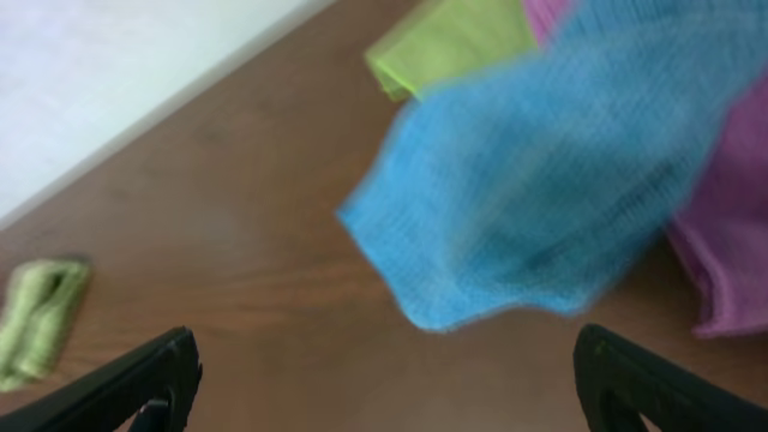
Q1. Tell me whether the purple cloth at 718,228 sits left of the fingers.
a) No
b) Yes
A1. a)

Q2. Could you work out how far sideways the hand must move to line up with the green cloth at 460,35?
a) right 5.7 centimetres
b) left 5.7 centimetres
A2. a)

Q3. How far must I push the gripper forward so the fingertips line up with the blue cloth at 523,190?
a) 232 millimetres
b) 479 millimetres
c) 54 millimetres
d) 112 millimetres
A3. d)

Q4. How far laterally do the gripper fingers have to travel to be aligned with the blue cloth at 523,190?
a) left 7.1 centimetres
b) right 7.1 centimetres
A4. b)

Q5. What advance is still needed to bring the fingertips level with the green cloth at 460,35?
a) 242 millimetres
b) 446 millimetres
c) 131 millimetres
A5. a)

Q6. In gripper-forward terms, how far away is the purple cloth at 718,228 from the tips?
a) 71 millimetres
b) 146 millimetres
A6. a)

